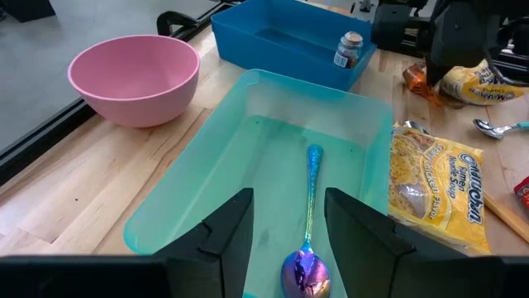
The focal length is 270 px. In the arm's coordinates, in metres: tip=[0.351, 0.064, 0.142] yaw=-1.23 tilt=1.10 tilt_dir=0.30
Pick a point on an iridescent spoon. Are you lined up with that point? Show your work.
Iridescent spoon: at (307, 247)
Where the gripper would land, going straight down: below the picture
Error right in the picture ≈ 0.039 m
Error up in the picture ≈ 0.045 m
Picture right, in the arm's axes = (cos(yaw), sin(yaw)) = (cos(-1.23), sin(-1.23)) = (0.334, -0.942)
Picture up, in the arm's axes = (-sin(yaw), cos(yaw)) = (0.942, 0.334)
Move = error right × picture right + error up × picture up = 0.039 × (0.334, -0.942) + 0.045 × (0.942, 0.334) = (0.055, -0.022) m
Target = tip + move = (0.351, 0.064) + (0.055, -0.022) = (0.406, 0.042) m
Distance to move = √(0.055² + (-0.022)²) = 0.059 m
Lined up (within 0.02 m)? 0.059 ≥ 0.02, so no
